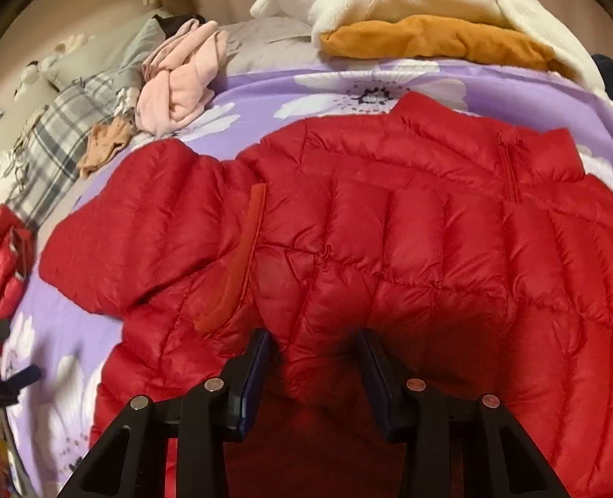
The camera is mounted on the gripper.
(1) Looking at this photo, what's the depth of the spot at pixel (451, 299)? Round it. Answer in a sentence.
Solution: Looking through the camera, the spot at pixel (451, 299) is about 11 cm away.
(2) I want to know how far the spot at pixel (147, 133) is from the camera. Round it. Answer in a sentence.
Solution: The spot at pixel (147, 133) sits 44 cm from the camera.
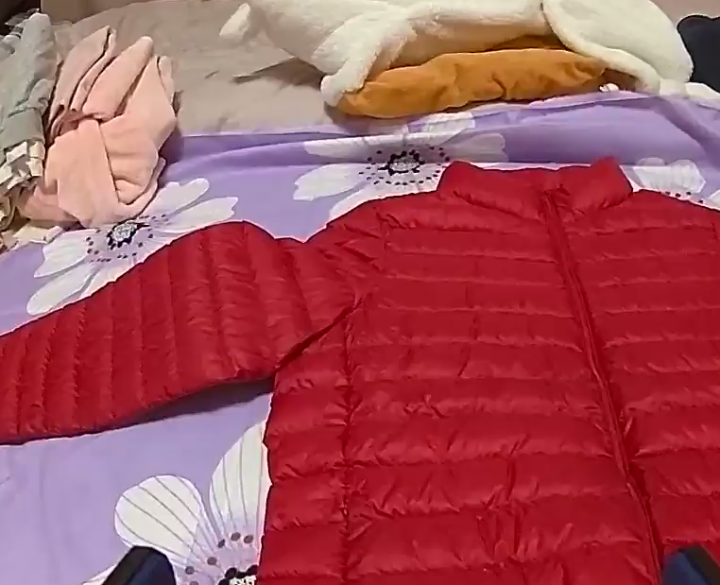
(3) Looking at this photo, what's the depth of the spot at pixel (550, 316)? Round it. Answer in a sentence.
Solution: Looking through the camera, the spot at pixel (550, 316) is about 36 cm away.
(4) I want to know how far the spot at pixel (346, 441) is from the camera. Round it. Answer in a sentence.
Solution: The spot at pixel (346, 441) sits 30 cm from the camera.
